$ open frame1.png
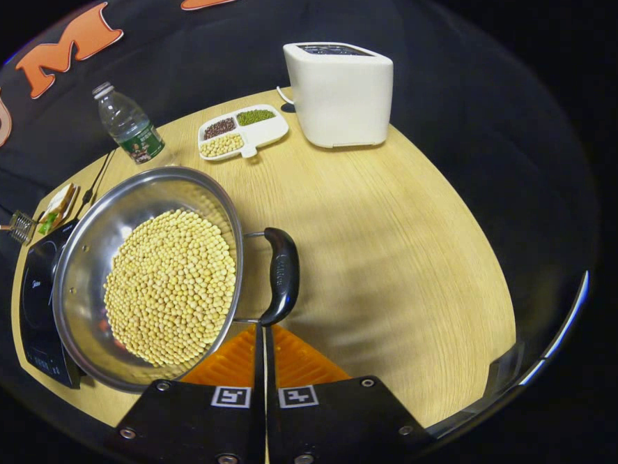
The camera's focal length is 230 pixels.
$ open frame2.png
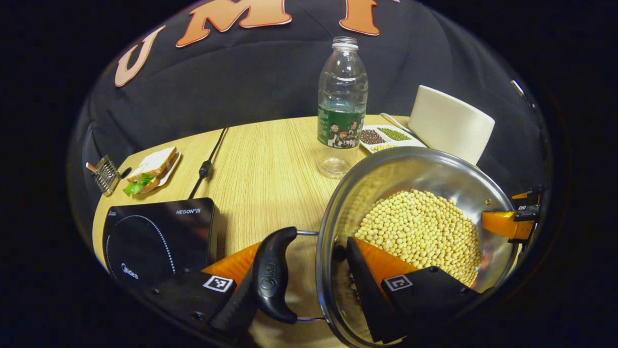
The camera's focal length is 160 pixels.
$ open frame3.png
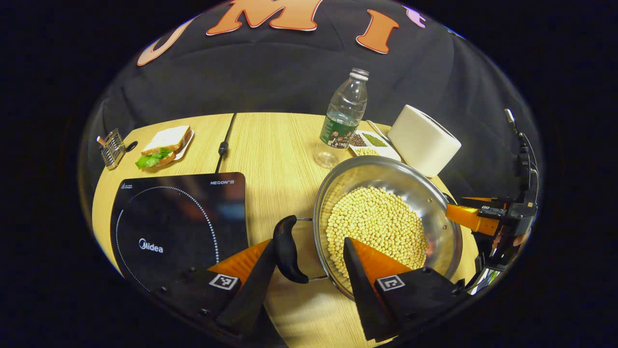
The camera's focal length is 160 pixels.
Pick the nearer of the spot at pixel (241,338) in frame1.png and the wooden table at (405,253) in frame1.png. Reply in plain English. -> Going with the spot at pixel (241,338) in frame1.png.
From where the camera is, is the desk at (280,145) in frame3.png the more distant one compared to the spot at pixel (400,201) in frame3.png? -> yes
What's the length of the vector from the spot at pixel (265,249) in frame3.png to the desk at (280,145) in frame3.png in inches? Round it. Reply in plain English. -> Around 11 in.
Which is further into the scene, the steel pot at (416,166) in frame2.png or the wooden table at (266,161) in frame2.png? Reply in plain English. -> The wooden table, by depth.
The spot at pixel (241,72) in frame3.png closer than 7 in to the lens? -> no
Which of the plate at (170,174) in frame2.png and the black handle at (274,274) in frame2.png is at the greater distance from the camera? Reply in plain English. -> That's the plate.
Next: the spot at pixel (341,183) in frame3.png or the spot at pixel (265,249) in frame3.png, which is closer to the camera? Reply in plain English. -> That would be the spot at pixel (265,249) in frame3.png.
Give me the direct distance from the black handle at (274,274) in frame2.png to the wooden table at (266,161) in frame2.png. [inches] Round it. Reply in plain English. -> Close to 9 in.
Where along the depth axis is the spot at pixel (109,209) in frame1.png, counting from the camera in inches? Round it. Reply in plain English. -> 8 in from the camera.
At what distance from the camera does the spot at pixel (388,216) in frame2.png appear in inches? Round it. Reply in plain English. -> Roughly 7 in.
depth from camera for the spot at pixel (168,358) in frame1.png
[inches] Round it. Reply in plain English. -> The camera is 6 in from the spot at pixel (168,358) in frame1.png.
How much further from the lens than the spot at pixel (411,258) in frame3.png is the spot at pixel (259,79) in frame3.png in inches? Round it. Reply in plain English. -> That's about 9 in.
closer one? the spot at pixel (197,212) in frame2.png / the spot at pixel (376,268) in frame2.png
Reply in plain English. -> The spot at pixel (376,268) in frame2.png is closest.
